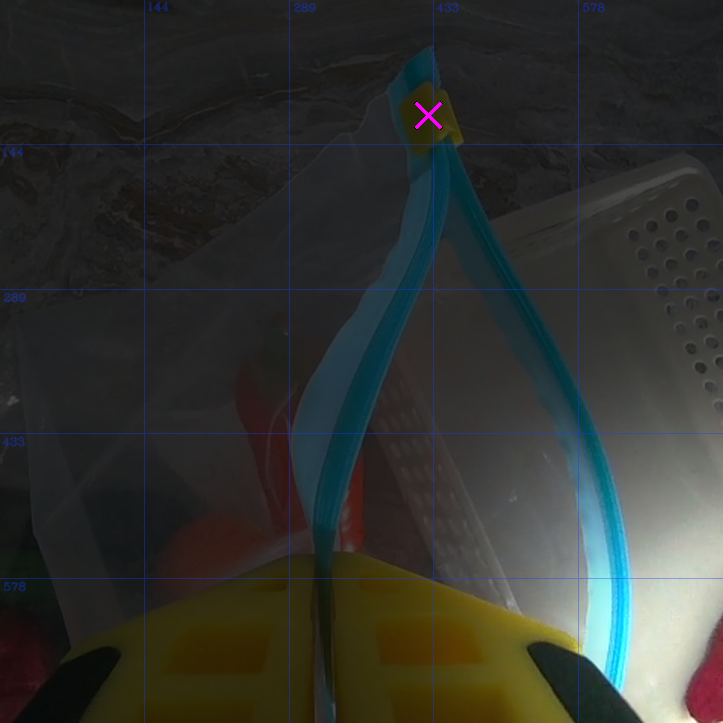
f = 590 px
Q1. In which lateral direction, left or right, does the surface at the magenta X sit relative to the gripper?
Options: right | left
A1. right

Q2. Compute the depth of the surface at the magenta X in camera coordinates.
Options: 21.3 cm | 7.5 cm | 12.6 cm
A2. 12.6 cm

